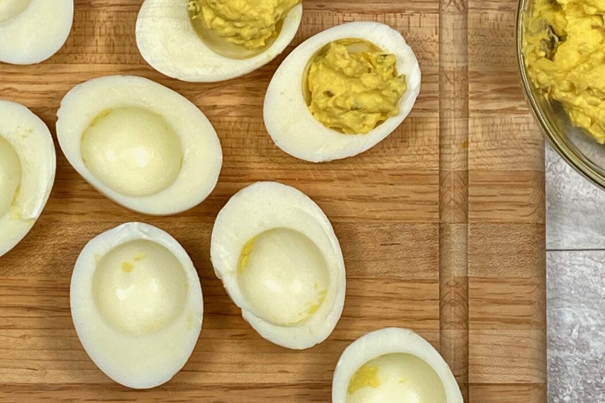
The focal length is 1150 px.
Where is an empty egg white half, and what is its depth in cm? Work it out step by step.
Location: (137, 304)
Edges: (124, 225), (149, 387)
Apparent span = √((149 - 124)² + (387 - 225)²) = 164 px
Real span ≈ 5.6 cm
Distance = focal length × real span / apparent span = 1150 × 5.6 / 164 = 39.3 cm
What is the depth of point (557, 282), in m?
0.43
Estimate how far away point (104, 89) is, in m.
0.40
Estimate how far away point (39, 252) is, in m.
0.41
